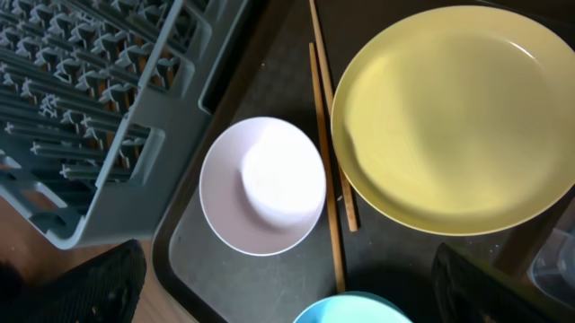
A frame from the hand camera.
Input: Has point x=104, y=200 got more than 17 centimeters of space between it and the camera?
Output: Yes
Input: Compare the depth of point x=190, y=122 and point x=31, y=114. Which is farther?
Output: Of point x=190, y=122 and point x=31, y=114, the one with the larger depth is point x=31, y=114.
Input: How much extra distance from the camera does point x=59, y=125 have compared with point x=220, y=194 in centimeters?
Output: The depth of point x=59, y=125 exceeds that of point x=220, y=194 by 10.8 centimeters.
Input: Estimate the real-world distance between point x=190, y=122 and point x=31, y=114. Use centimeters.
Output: The real-world distance between point x=190, y=122 and point x=31, y=114 is approximately 26.1 centimeters.
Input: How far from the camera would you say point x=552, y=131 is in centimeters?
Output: Point x=552, y=131 sits 21.9 centimeters from the camera.
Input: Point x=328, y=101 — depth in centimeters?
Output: Point x=328, y=101 sits 28.3 centimeters from the camera.
